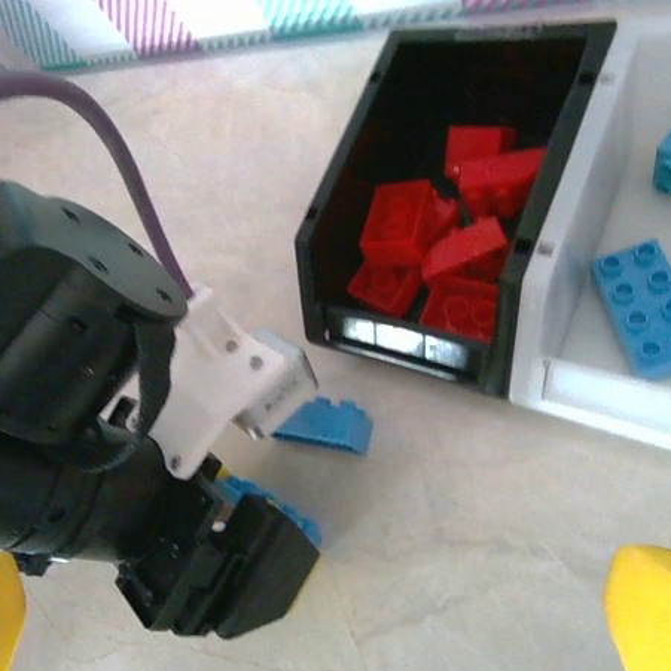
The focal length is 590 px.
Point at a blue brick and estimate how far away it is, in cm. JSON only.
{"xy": [661, 335], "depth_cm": 27.1}
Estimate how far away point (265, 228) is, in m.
0.43
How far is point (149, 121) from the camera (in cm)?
54.3
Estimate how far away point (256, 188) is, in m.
0.45
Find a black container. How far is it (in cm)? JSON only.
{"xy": [522, 78], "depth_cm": 31.2}
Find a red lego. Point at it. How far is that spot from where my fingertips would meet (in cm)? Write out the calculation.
Where the fingertips would meet: pixel (311, 579), depth ≈ 9.3 cm
Red lego: pixel (496, 185), depth ≈ 32.1 cm
Forward = object depth − fingertip depth = 32.1 − 9.3 = 22.8 cm
Right of the fingertips ≈ 10.5 cm
Down from the fingertips ≈ -13.1 cm
Distance = √(forward² + right² + down²) = √(22.8² + 10.5² + (-13.1)²) = 28.3 cm
